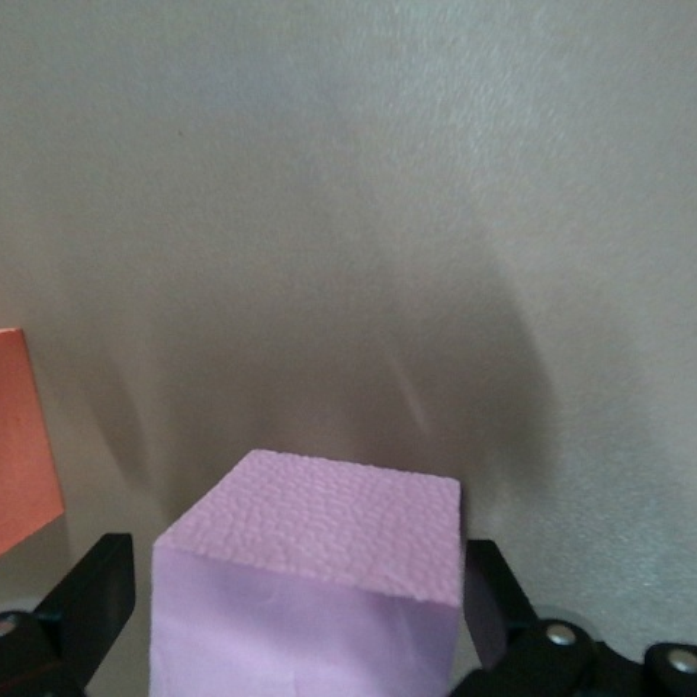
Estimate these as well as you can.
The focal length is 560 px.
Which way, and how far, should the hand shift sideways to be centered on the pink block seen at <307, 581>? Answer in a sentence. I'd say 0.5cm to the right.
